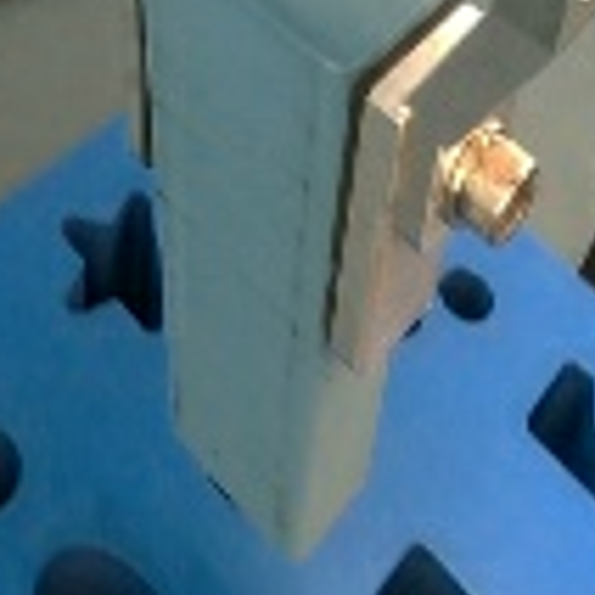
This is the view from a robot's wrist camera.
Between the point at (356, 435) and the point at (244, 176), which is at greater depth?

point at (356, 435)

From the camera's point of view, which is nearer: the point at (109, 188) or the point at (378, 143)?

point at (378, 143)

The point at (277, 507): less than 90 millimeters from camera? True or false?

false

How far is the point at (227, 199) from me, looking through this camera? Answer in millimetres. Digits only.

152

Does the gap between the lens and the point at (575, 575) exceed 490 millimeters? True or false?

false

